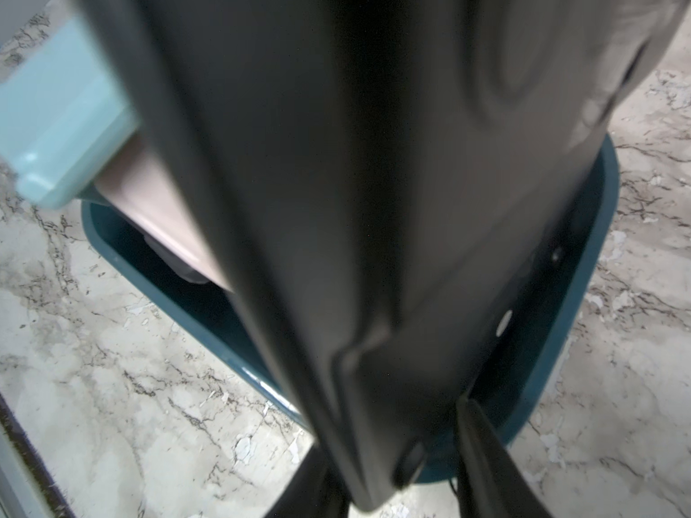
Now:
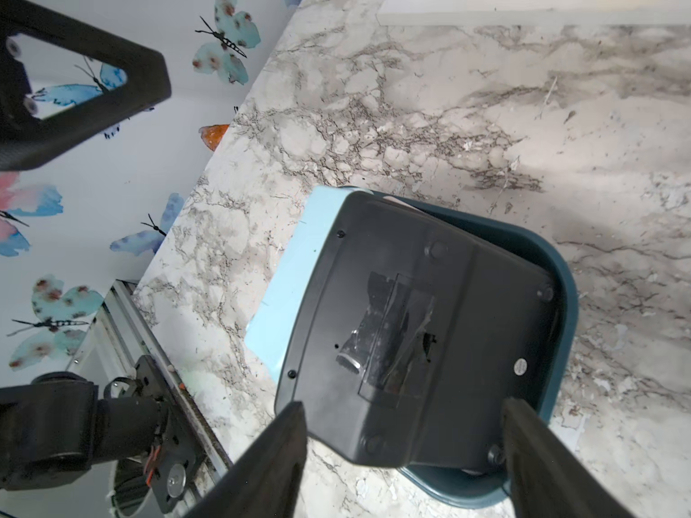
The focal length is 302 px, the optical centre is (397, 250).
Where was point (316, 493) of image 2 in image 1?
[166, 463]
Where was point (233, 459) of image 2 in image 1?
[24, 425]
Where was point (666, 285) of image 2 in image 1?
[670, 189]
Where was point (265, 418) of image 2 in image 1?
[94, 354]
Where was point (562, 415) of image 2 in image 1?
hidden
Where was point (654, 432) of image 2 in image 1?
[653, 356]
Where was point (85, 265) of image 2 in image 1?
out of view
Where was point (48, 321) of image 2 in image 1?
out of view
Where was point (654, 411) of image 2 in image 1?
[653, 331]
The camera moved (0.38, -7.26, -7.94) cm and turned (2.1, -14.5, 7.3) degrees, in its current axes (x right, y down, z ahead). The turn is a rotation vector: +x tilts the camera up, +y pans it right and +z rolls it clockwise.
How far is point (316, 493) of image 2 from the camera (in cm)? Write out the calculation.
Same point in image 1: (166, 463)
Lens distortion: small, but non-square pixels can throw off triangulation
Estimated depth: about 27.6 cm
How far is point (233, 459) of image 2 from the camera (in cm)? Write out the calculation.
Same point in image 1: (24, 425)
Lens distortion: small, but non-square pixels can throw off triangulation
Estimated depth: about 32.8 cm
